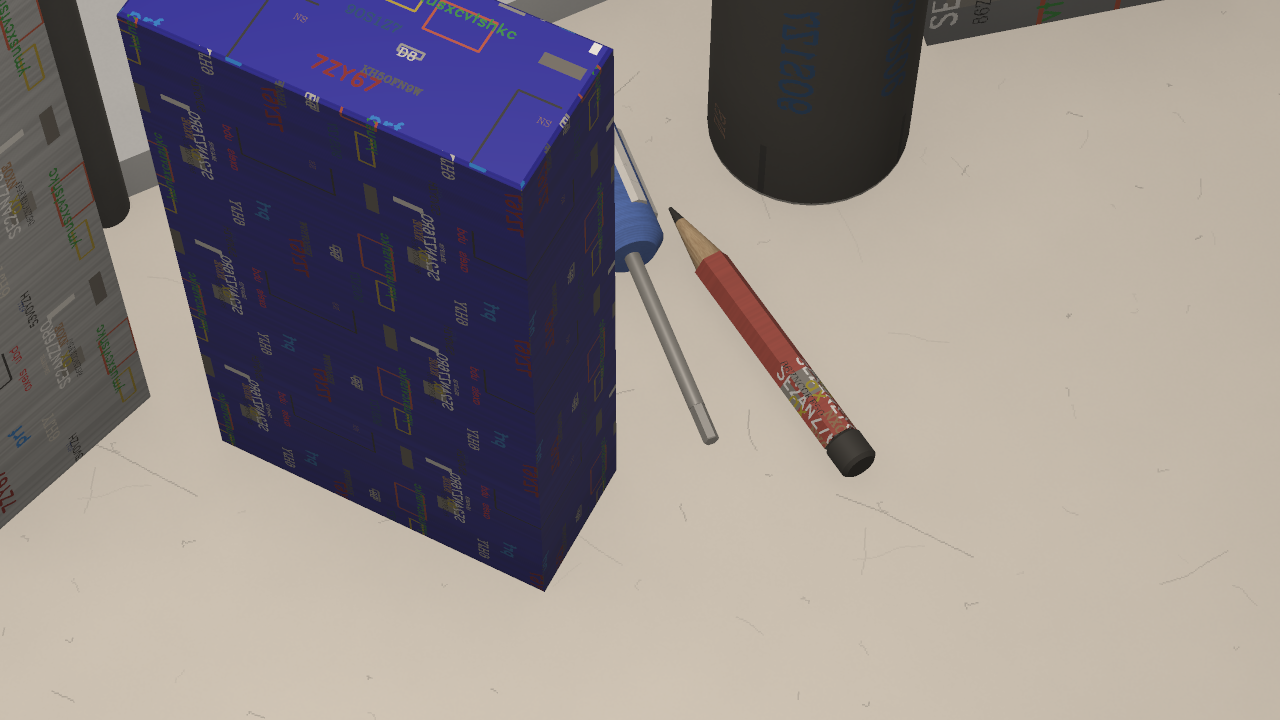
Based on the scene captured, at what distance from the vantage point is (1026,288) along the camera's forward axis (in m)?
0.74

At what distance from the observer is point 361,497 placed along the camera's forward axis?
0.70 meters

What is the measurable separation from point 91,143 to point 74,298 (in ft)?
0.21

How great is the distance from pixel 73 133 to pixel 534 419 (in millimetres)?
117

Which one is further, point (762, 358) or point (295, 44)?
point (762, 358)

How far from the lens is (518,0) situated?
76.8cm

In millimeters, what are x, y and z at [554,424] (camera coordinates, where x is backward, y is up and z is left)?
(-640, -14, 19)

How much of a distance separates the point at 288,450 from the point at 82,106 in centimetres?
9.8

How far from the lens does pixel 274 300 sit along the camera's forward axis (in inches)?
25.12

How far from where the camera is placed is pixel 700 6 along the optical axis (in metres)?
0.79

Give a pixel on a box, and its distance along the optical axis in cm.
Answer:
(398, 252), 59.2 cm

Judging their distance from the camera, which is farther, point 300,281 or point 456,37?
point 300,281

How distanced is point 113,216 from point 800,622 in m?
0.21

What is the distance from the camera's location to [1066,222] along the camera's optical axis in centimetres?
75.2

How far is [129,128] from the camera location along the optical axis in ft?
2.45

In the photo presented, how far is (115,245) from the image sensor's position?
747 millimetres

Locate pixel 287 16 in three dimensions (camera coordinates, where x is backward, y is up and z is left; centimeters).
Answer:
(-56.7, 6.7, 6.9)

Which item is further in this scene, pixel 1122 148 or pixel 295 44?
pixel 1122 148
